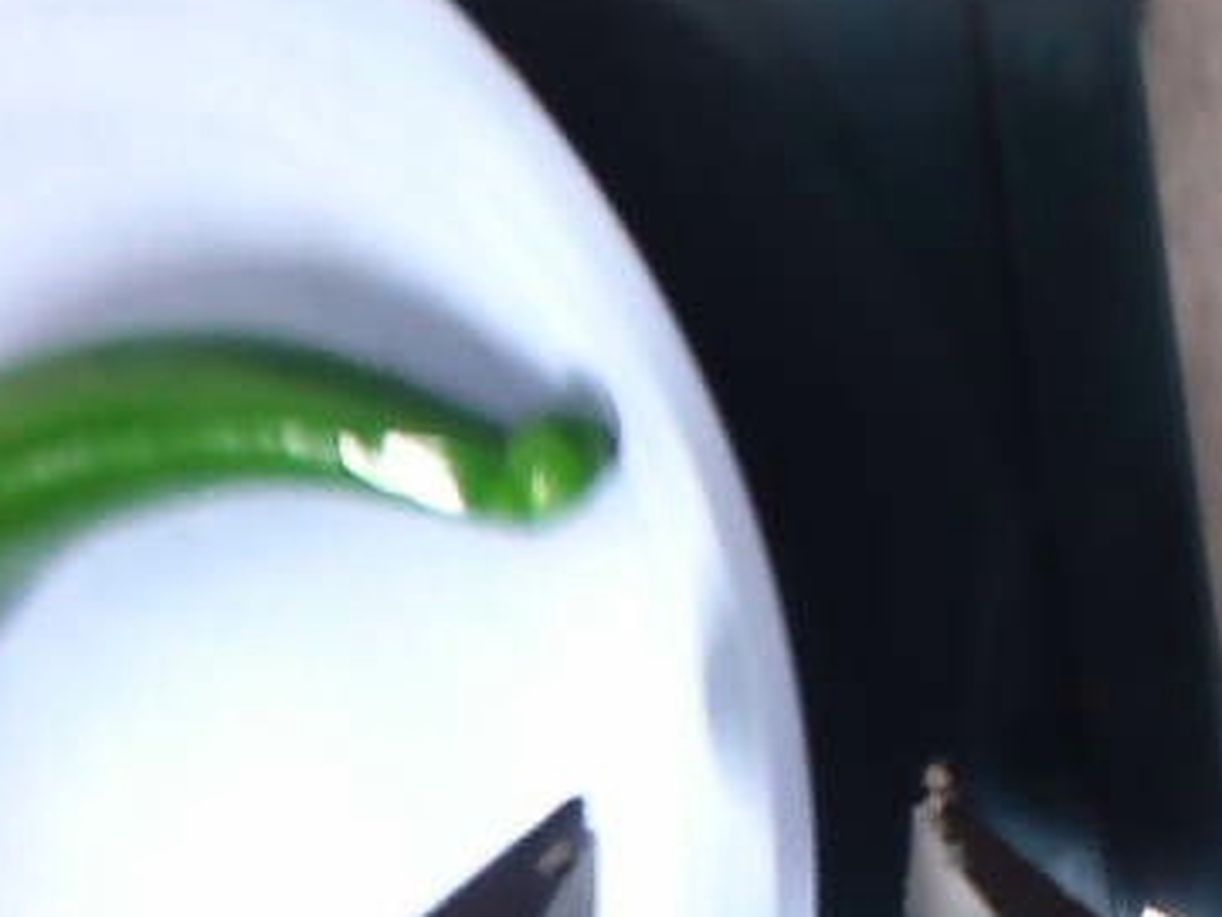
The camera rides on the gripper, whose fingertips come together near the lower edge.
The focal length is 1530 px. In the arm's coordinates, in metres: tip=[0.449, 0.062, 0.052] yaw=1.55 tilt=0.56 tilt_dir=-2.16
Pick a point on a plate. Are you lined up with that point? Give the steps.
Plate: at (157, 857)
Where the gripper would land: (769, 909)
Error right in the image ≈ -0.096 m
Error up in the image ≈ -0.016 m (measured in the arm's xy plane; from this camera angle, the point appears above the landing spot)
Image right, in the arm's axes = (cos(yaw), sin(yaw)) = (cos(1.55), sin(1.55)) = (0.021, 1.000)
Image up, in the arm's axes = (-sin(yaw), cos(yaw)) = (-1.000, 0.021)
Move = error right × image right + error up × image up = -0.096 × (0.021, 1.000) + (-0.016) × (-1.000, 0.021) = (0.014, -0.096) m
Goal = tip + move = (0.449, 0.062) + (0.014, -0.096) = (0.463, -0.034) m
Length of the move = √(0.014² + (-0.096)²) = 0.097 m
Lined up (within 0.02 m)? 0.097 ≥ 0.02, so no
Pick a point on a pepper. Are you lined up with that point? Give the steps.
Pepper: at (56, 497)
Where the gripper would land: (769, 909)
Error right in the image ≈ -0.083 m
Error up in the image ≈ 0.029 m
Image right, in the arm's axes = (cos(yaw), sin(yaw)) = (cos(1.55), sin(1.55)) = (0.021, 1.000)
Image up, in the arm's axes = (-sin(yaw), cos(yaw)) = (-1.000, 0.021)
Move = error right × image right + error up × image up = -0.083 × (0.021, 1.000) + 0.029 × (-1.000, 0.021) = (-0.031, -0.082) m
Goal = tip + move = (0.449, 0.062) + (-0.031, -0.082) = (0.418, -0.020) m
Length of the move = √((-0.031)² + (-0.082)²) = 0.088 m
Lined up (within 0.02 m)? 0.088 ≥ 0.02, so no
